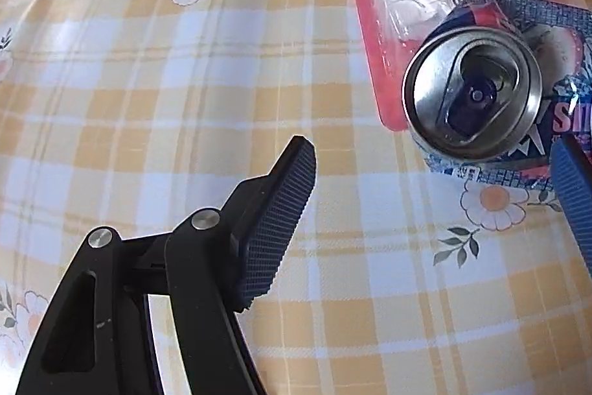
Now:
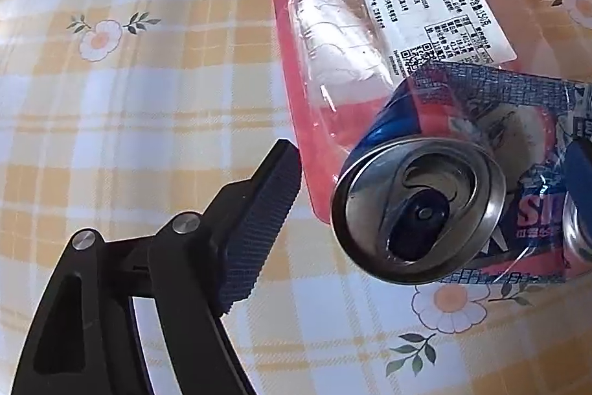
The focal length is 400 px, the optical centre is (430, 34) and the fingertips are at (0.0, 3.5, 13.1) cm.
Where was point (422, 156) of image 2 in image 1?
[476, 46]
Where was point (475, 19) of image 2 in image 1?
out of view
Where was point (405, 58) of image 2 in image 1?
out of view
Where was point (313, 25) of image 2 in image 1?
out of view
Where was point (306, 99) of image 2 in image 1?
[378, 31]
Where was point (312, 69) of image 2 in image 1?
[386, 0]
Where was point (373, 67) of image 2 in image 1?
[436, 1]
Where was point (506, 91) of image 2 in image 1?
[543, 14]
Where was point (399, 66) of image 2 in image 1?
out of view
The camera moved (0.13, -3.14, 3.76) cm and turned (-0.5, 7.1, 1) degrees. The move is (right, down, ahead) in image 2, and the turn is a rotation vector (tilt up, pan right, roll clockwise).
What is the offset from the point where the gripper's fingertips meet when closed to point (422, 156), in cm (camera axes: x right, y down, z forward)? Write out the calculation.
In image 1: (476, 46)
Lens distortion: small
With the camera's turn undone = (476, 46) rotated by (0.5, -7.1, -1) degrees = (426, 42)
Shift in y = 42 − 156 = -114 px
Pixels from centre = 42 − 34 = 8 px
Depth = (focal length × move down − pixels from centre × move ahead) ÷ shift = (400 × (-3.14) − 8 × 3.76) ÷ (-114) = (-1256 − 30.08) ÷ (-114) = -1286.08 ÷ (-114) = 11.3 cm
Right of the camera ≈ -0.2 cm
Down from the camera ≈ 3.6 cm
Offset = (right, down, depth) − fingertips = (-0.2, 3.6, 11.3) − (0.0, 3.5, 13.1) = (-0.2, 0.1, -1.8) cm
Between the fingers? yes
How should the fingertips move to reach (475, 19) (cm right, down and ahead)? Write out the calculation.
In image 1: out of view, so can't triangulate
Estimated depth ≈ 17.0 cm
Right of the camera = (x − centre x) × depth ÷ focal length = (475 − 430) × 17.0 ÷ 400 = 1.9 cm
Down from the camera = (y − centre y) × depth ÷ focal length = (19 − 34) × 17.0 ÷ 400 = -0.6 cm
Offset = (right, down, depth) − fingertips = (1.9, -0.6, 17.0) − (0.0, 3.5, 13.1) = (1.9, -4.1, 3.9) cm
Between the fingers? no
